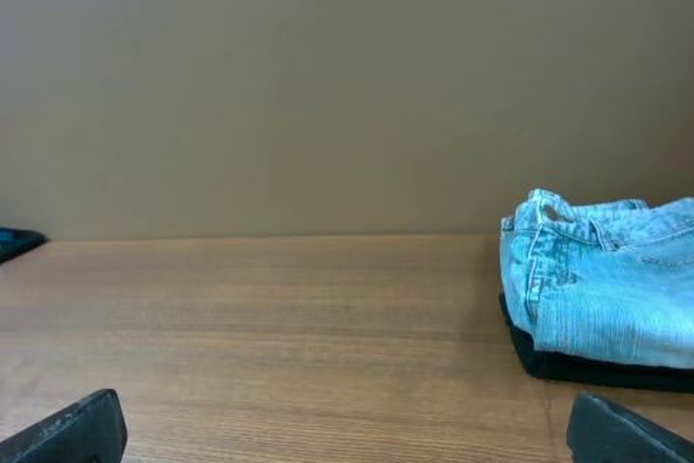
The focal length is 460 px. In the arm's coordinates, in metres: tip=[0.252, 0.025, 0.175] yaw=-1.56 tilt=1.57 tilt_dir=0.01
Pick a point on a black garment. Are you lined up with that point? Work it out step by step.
Black garment: pixel (547, 365)
Where the gripper would land, going straight down: below the picture
Gap right in the picture: about 0.131 m
Gap up in the picture: about 0.214 m
Picture right, in the arm's axes = (cos(yaw), sin(yaw)) = (cos(-1.56), sin(-1.56)) = (0.011, -1.000)
Picture up, in the arm's axes = (-sin(yaw), cos(yaw)) = (1.000, 0.011)
Move = gap right * picture right + gap up * picture up = 0.131 * (0.011, -1.000) + 0.214 * (1.000, 0.011) = (0.215, -0.129) m
Goal = tip + move = (0.252, 0.025) + (0.215, -0.129) = (0.467, -0.104) m
Length of the move = sqrt(0.215^2 + (-0.129)^2) = 0.251 m
Lined up (within 0.02 m)? 0.251 >= 0.02, so no
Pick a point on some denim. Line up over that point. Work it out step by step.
Denim: pixel (636, 297)
Where the gripper would land, going straight down: below the picture
Gap right in the picture: about 0.187 m
Gap up in the picture: about 0.209 m
Picture right, in the arm's axes = (cos(yaw), sin(yaw)) = (cos(-1.56), sin(-1.56)) = (0.011, -1.000)
Picture up, in the arm's axes = (-sin(yaw), cos(yaw)) = (1.000, 0.011)
Move = gap right * picture right + gap up * picture up = 0.187 * (0.011, -1.000) + 0.209 * (1.000, 0.011) = (0.211, -0.185) m
Goal = tip + move = (0.252, 0.025) + (0.211, -0.185) = (0.463, -0.160) m
Length of the move = sqrt(0.211^2 + (-0.185)^2) = 0.281 m
Lined up to begin with (within 0.02 m)? 0.281 >= 0.02, so no
